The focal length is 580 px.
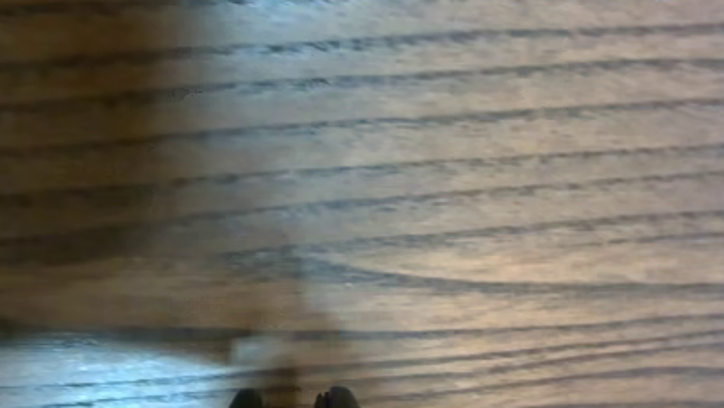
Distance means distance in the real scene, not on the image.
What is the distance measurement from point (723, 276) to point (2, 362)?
15.1cm

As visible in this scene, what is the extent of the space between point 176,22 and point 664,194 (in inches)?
4.04

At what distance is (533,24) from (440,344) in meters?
0.06

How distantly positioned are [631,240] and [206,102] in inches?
3.65

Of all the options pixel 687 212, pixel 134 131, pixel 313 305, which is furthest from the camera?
pixel 687 212

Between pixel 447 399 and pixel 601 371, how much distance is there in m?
0.04

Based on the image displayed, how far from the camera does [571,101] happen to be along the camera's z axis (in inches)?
4.43

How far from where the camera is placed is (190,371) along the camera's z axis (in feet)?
0.33

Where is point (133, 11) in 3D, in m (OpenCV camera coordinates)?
(-0.033, -0.028, 0.080)

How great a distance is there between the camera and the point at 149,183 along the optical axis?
8.8 centimetres

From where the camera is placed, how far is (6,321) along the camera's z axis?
0.09 meters

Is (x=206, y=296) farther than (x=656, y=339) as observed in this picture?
No

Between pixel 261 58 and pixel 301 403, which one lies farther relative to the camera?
pixel 301 403

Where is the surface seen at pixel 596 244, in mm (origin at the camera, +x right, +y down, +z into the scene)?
(47, 8, 126)

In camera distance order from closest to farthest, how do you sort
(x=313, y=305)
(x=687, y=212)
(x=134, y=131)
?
(x=134, y=131), (x=313, y=305), (x=687, y=212)

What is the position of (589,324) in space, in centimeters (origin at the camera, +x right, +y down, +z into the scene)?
(4.8, 2.6, 13.3)

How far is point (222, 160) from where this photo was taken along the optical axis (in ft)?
0.30

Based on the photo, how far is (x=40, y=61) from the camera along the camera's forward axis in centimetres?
7.8

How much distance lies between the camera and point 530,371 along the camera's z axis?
5.14 inches

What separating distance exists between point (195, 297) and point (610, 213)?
84 mm

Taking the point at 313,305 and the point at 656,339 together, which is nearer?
the point at 313,305

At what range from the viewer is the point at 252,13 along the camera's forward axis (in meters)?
0.09

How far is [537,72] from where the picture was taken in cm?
10.8
